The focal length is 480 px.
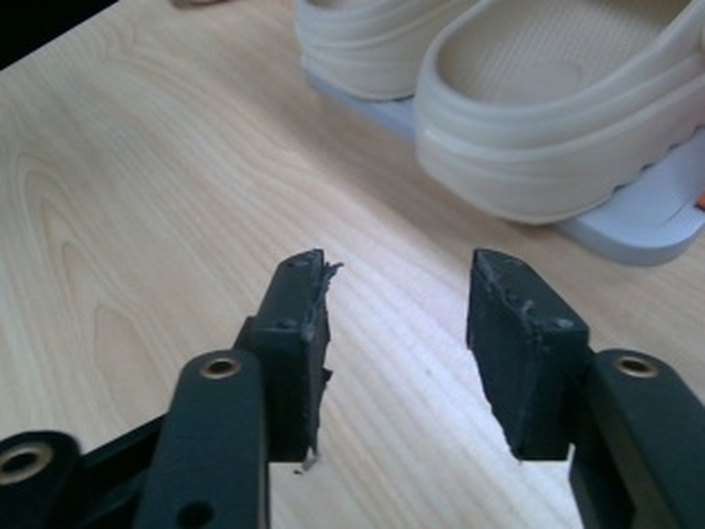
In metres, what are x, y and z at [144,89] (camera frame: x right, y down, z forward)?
(-0.151, -0.127, 0.348)

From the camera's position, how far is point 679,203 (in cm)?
18.3

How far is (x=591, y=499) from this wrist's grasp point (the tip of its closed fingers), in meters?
0.058

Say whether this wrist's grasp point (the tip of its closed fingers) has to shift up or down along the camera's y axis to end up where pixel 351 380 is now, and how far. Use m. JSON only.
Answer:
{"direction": "down", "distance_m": 0.039}

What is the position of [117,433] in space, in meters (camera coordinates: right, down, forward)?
(-0.098, 0.070, 0.201)

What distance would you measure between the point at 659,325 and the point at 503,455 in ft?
0.245

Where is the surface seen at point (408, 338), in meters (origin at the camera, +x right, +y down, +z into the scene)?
(0.023, 0.030, 0.192)

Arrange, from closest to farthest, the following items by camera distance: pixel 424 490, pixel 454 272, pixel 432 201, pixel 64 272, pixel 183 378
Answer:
pixel 183 378 < pixel 424 490 < pixel 454 272 < pixel 432 201 < pixel 64 272

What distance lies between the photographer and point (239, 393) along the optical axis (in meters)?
0.065

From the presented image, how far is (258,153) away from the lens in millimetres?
278

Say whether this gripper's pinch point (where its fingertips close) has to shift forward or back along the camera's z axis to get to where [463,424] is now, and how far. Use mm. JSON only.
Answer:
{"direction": "forward", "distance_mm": 56}

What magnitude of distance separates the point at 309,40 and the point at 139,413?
193 millimetres

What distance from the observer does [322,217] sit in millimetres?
238

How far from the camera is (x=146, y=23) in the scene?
0.408m

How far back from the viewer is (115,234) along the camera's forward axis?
26.9 cm

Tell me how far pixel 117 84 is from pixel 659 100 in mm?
355

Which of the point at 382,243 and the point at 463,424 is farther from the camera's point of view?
the point at 382,243

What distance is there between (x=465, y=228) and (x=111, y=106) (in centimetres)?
27.8

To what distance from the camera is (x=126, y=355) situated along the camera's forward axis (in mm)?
221

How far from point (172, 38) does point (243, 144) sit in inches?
6.50

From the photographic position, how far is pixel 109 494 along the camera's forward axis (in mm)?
63

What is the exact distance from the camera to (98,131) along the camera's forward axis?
332mm

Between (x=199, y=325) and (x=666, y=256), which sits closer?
(x=666, y=256)

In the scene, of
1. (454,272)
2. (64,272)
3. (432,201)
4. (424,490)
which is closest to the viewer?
(424,490)

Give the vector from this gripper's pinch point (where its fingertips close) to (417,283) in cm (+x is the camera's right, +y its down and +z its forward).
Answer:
(1.7, 0.2, 9.2)

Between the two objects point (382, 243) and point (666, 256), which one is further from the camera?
point (382, 243)

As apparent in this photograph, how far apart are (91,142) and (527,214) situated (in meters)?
0.292
